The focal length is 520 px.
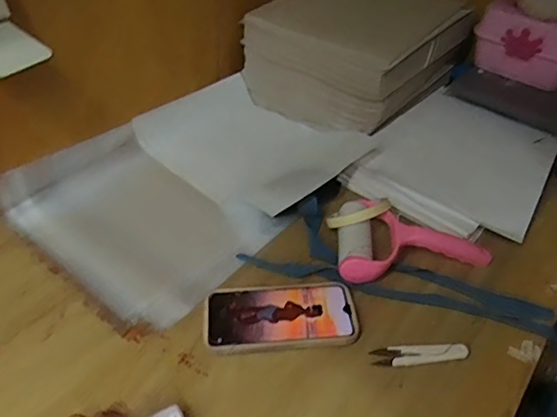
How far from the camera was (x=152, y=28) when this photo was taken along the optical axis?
0.74 m

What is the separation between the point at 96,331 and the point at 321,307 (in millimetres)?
236

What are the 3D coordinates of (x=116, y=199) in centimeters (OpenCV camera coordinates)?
(-21.4, -1.2, 69.5)

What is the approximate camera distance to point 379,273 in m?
0.59

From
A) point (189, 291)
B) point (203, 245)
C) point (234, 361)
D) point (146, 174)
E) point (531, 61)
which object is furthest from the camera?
point (531, 61)

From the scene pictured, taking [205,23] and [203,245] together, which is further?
[205,23]

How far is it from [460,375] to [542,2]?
2.007 ft

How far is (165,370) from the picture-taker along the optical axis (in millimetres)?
512

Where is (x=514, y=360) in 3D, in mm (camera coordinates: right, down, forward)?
(249, 161, 531)

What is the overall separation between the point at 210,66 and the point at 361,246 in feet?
1.35

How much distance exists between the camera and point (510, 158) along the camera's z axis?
2.578 ft

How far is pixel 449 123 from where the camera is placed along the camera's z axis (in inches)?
33.46

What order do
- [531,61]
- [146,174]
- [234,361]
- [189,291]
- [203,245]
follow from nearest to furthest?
[234,361]
[189,291]
[203,245]
[146,174]
[531,61]

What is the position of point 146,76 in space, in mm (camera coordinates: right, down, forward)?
(-189, -189, 751)

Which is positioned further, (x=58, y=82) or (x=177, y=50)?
(x=177, y=50)

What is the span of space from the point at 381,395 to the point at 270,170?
0.34 metres

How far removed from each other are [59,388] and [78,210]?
253 mm

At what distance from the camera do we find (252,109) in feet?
2.72

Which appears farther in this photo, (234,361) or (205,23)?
(205,23)

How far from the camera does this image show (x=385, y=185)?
27.71 inches

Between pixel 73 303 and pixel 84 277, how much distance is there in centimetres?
3.8

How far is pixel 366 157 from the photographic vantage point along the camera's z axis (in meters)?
0.73

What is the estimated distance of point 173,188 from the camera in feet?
2.37
